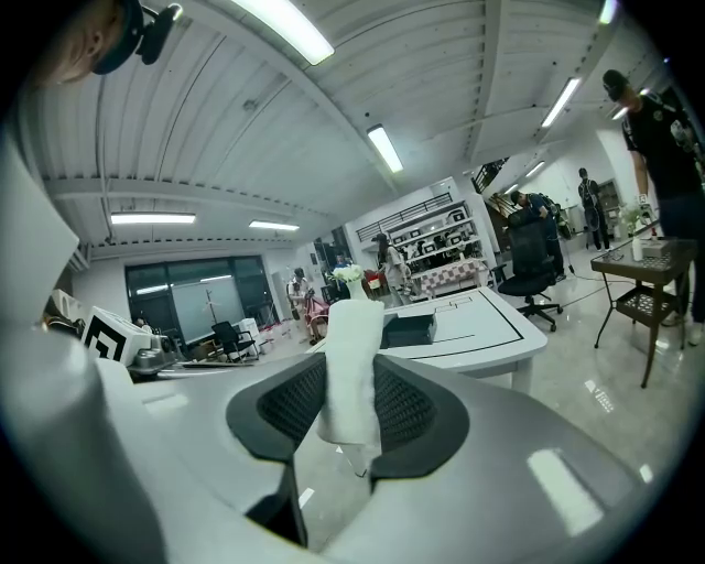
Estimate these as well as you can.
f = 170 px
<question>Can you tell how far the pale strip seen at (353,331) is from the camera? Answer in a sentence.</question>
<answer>I'd estimate 0.10 m.</answer>
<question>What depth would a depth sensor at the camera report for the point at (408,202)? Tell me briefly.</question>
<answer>Maybe 5.63 m.</answer>
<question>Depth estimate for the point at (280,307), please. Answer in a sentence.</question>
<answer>I'd say 4.72 m.</answer>
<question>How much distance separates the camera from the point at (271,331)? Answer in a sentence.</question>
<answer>The camera is 3.76 m from the point at (271,331).</answer>
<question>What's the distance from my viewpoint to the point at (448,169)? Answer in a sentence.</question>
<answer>The depth is 3.26 m.</answer>
